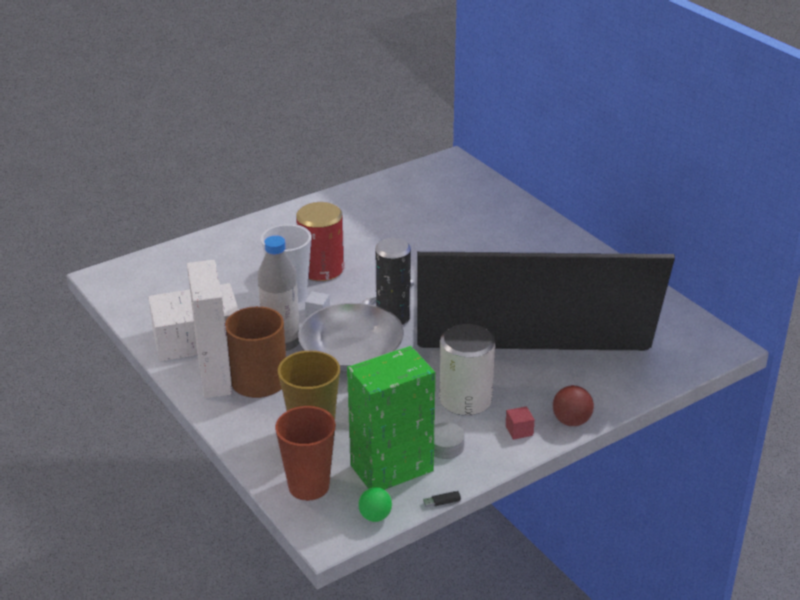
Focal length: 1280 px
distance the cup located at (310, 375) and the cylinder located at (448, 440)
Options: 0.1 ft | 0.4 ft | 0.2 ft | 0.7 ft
0.7 ft

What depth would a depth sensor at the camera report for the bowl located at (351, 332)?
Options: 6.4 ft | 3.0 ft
6.4 ft

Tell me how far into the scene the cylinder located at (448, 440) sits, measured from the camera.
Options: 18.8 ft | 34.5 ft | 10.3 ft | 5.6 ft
5.6 ft

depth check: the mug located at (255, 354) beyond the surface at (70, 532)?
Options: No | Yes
No

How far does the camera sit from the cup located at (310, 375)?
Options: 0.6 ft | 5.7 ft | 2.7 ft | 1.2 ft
5.7 ft

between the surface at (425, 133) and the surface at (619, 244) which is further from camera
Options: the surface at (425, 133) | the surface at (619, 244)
the surface at (425, 133)

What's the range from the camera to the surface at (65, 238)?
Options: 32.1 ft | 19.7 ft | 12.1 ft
12.1 ft

